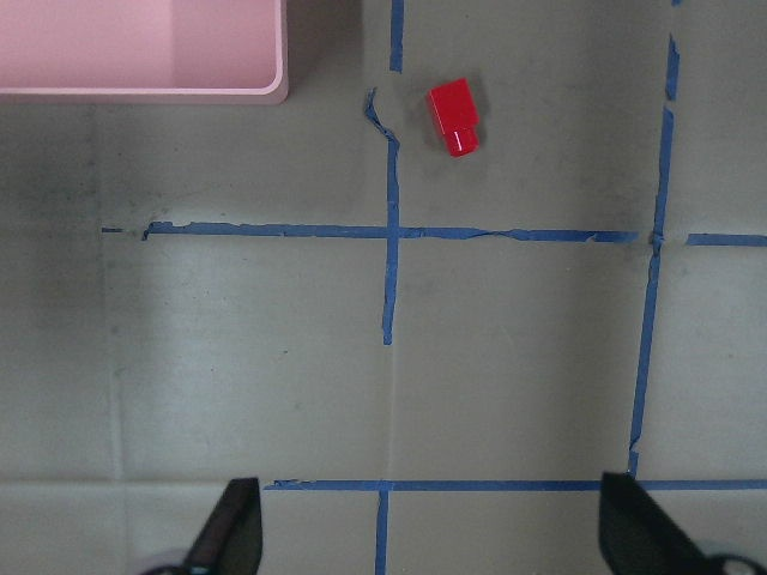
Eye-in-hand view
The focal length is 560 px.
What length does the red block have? 5.8 cm.
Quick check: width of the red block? 3.4 cm.
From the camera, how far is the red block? 44.8 cm.
